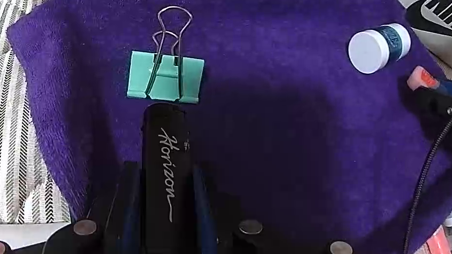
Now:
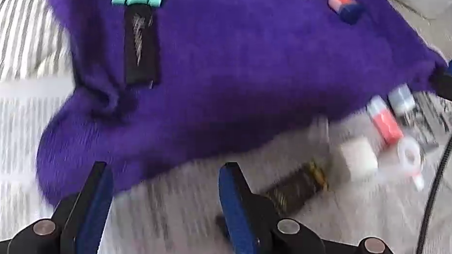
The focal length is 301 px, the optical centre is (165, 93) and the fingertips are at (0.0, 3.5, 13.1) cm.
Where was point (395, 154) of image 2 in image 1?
out of view
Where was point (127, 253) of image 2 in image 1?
out of view
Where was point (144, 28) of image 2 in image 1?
[176, 154]
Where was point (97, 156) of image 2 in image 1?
out of view
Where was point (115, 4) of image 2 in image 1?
[131, 97]
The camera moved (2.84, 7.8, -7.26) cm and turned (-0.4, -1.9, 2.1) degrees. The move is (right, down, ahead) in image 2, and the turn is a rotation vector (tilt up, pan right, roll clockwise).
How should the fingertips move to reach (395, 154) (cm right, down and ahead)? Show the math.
Same point in image 1: out of view, so can't triangulate
Depth ~ 16.1 cm
Right of the camera ~ 16.0 cm
Down from the camera ~ 4.2 cm
From the fingertips = (right, down, depth) - fingertips = (16.0, 4.2, 16.1) - (0.0, 3.5, 13.1) = (16.0, 0.7, 3.0) cm
Between the fingers? no
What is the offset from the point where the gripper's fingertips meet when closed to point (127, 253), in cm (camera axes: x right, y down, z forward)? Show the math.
Same point in image 1: out of view, so can't triangulate
Depth ~ 14.4 cm
Right of the camera ~ -2.0 cm
Down from the camera ~ 8.6 cm
From the fingertips = (right, down, depth) - fingertips = (-2.0, 8.6, 14.4) - (0.0, 3.5, 13.1) = (-2.0, 5.1, 1.3) cm
Between the fingers? no
